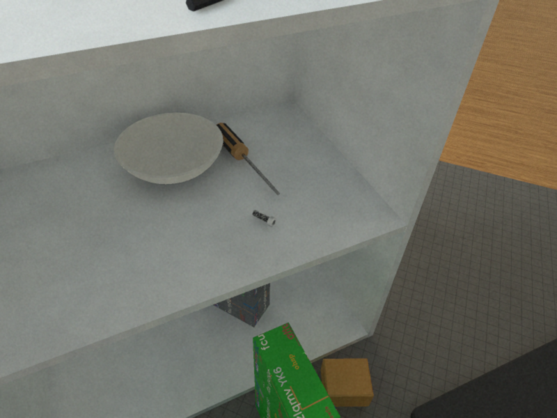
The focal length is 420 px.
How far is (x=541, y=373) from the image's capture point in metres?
0.51

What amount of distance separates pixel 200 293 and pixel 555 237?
615 millimetres

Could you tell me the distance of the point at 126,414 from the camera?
1.541 feet

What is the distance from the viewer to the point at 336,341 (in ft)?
1.76

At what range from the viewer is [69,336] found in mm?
309

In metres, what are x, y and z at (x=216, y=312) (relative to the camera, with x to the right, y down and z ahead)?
(-0.082, 0.137, 0.561)

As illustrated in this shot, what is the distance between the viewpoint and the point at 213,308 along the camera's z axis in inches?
22.21

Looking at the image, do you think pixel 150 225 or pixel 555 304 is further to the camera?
pixel 555 304

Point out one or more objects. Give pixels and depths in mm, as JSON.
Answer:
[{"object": "block", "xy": [347, 382], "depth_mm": 476}, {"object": "bowl", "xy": [168, 147], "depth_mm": 460}, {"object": "bolt", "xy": [264, 217], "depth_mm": 387}, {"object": "screwdriver", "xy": [239, 150], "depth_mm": 441}]

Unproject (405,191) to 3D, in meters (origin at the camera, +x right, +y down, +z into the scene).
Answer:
(0.114, -0.016, 0.380)

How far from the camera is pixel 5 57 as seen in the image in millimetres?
167

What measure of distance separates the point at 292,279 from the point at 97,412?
0.941 feet

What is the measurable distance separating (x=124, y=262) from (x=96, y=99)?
18.2cm

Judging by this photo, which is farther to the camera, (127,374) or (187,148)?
(127,374)

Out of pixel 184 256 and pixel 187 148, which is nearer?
pixel 184 256

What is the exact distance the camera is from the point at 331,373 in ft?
1.58

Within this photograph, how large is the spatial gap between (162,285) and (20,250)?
13.2 centimetres

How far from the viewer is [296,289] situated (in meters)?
0.59
